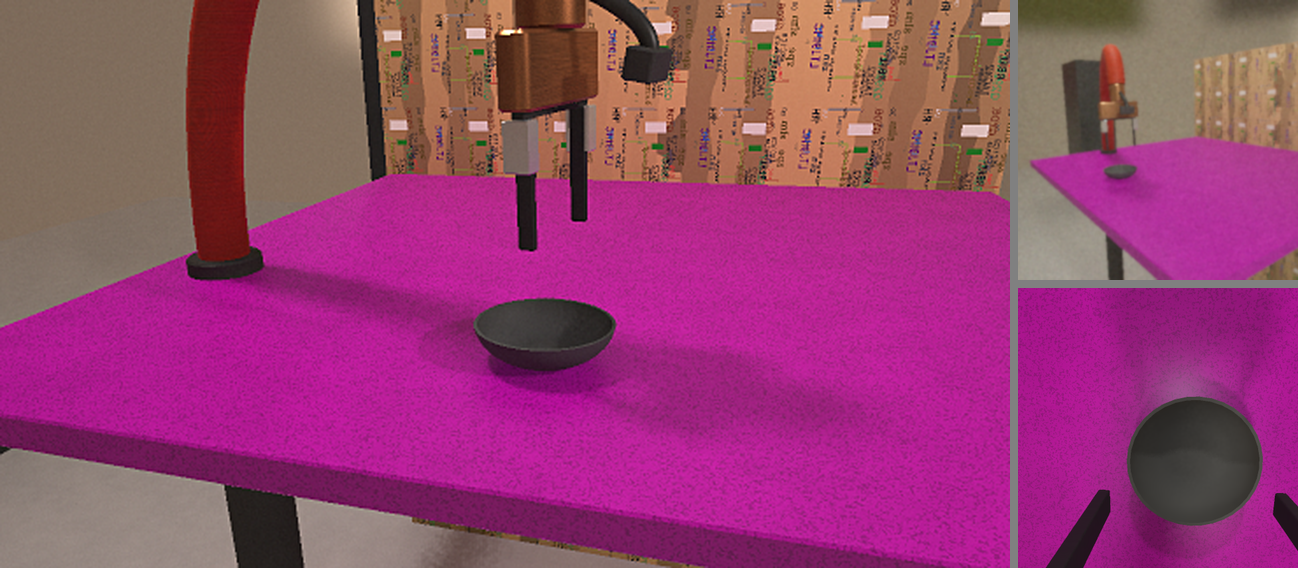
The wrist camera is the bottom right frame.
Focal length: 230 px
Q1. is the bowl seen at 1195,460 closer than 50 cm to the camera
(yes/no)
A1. Yes

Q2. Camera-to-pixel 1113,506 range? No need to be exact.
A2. 26 cm

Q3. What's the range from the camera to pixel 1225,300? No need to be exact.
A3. 20 cm

